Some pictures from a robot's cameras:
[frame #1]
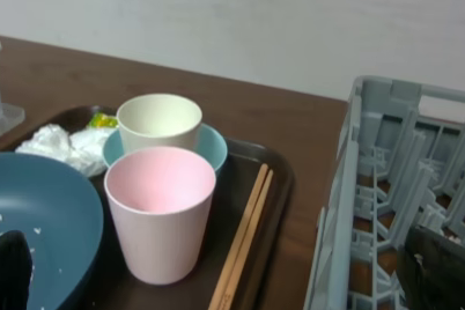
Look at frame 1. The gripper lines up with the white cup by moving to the left.
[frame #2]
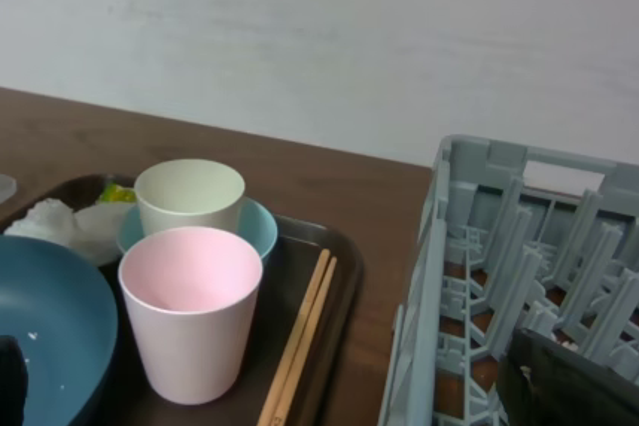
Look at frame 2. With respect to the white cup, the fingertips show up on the right side of the frame.
